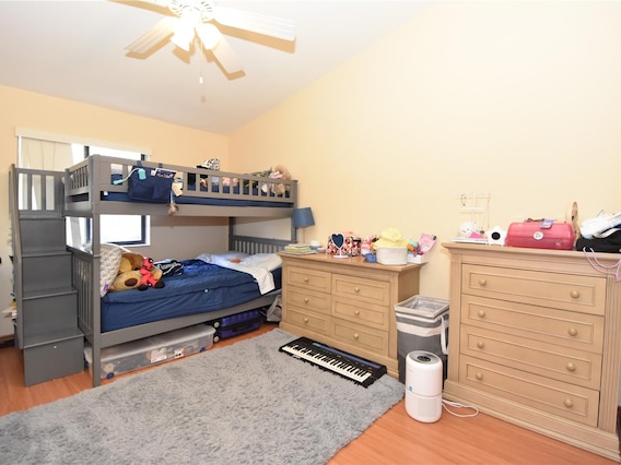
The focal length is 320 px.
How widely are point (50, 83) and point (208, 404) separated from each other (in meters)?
3.37

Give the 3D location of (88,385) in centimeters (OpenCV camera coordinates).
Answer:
(-168, 116, 245)

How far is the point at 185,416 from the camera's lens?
2.04 m

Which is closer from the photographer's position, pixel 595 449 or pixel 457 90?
pixel 595 449

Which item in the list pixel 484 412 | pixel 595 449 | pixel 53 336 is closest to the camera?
pixel 595 449

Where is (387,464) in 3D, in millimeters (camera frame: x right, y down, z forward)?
(406, 1218, 1658)

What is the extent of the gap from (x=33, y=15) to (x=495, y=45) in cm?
345

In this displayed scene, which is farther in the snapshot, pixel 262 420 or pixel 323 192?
pixel 323 192

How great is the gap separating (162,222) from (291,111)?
7.44ft

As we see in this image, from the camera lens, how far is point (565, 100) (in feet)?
6.98

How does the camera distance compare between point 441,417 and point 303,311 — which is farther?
point 303,311

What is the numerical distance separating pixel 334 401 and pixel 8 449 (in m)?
1.83

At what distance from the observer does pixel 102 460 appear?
5.52ft

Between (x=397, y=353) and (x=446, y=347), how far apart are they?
0.39m

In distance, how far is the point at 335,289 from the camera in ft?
9.74

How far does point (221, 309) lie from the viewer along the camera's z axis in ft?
10.5

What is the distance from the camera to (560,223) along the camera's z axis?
192 centimetres

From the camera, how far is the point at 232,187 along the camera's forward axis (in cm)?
337

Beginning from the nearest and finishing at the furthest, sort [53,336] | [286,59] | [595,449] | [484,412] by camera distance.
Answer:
1. [595,449]
2. [484,412]
3. [53,336]
4. [286,59]

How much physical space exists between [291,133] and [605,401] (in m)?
3.66

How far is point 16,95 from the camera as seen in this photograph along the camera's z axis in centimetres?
320

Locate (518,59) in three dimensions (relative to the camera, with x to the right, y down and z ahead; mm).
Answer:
(1539, -1280, 2308)

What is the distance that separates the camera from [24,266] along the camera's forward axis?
2.86m
